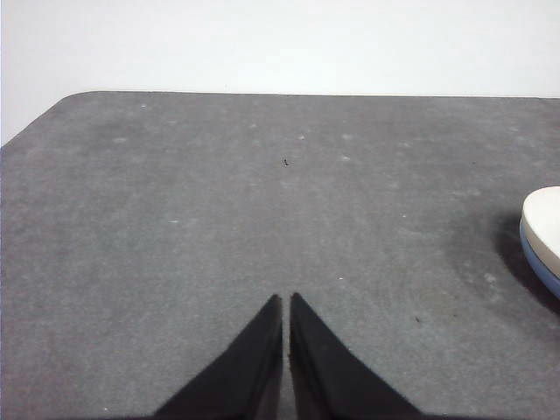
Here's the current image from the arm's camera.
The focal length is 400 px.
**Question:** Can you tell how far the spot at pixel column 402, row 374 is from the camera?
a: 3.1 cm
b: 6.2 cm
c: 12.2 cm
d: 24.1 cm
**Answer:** d

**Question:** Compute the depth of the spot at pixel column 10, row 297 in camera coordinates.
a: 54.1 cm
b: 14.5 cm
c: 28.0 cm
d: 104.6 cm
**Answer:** c

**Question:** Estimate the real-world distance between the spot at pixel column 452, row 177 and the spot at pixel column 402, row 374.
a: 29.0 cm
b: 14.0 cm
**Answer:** a

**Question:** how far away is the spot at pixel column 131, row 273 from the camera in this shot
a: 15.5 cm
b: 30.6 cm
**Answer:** b

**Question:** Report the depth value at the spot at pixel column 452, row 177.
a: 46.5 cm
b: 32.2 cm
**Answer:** a

